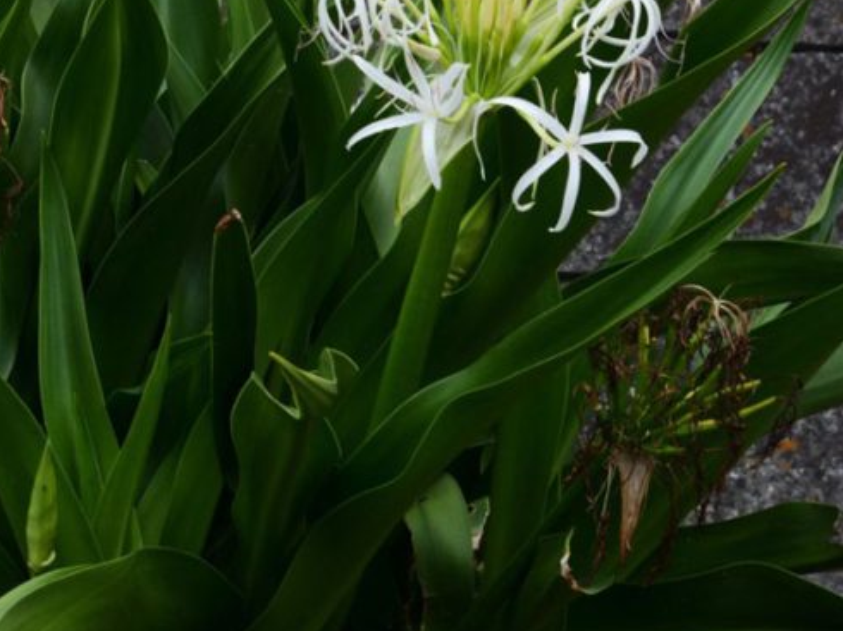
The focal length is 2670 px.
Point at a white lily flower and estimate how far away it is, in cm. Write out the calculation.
Pixel: (568, 152)
Opposite edges: (522, 98), (608, 215)
Size in the image = sqrt((608 - 522)^2 + (215 - 98)^2) = 145 px
Physical size ≈ 13.5 cm
Depth = focal length * physical size / size in the image = 2670 * 13.5 / 145 = 248.6 cm
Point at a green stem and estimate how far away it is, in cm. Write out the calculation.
Pixel: (424, 291)
Opposite edges: (372, 425), (465, 150)
Size in the image = sqrt((465 - 372)^2 + (425 - 150)^2) = 290 px
Physical size ≈ 28.7 cm
Depth = focal length * physical size / size in the image = 2670 * 28.7 / 290 = 264.2 cm
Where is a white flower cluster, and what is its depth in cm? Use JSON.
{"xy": [487, 14], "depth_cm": 251.6}
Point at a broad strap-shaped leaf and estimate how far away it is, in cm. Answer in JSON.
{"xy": [455, 430], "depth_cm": 255.2}
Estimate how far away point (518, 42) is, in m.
2.546
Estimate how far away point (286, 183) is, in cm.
313.6
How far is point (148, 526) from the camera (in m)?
2.771
